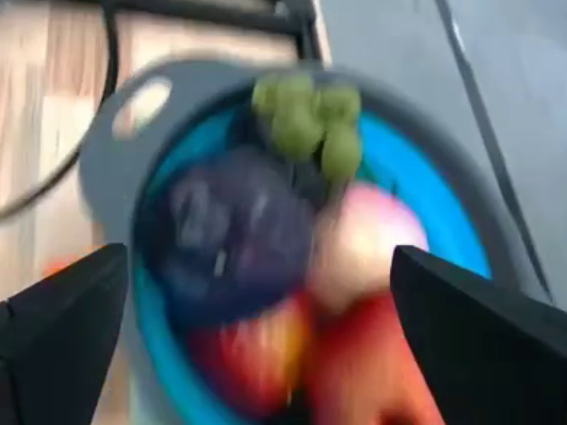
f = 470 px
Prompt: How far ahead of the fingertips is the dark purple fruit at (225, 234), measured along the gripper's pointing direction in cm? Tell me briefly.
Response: The dark purple fruit at (225, 234): 5.8 cm.

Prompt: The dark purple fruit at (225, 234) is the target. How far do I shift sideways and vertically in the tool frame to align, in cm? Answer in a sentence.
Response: The sideways and vertical offset from the gripper's axis to the dark purple fruit at (225, 234) is 0.8 cm to the left and 2.2 cm down.

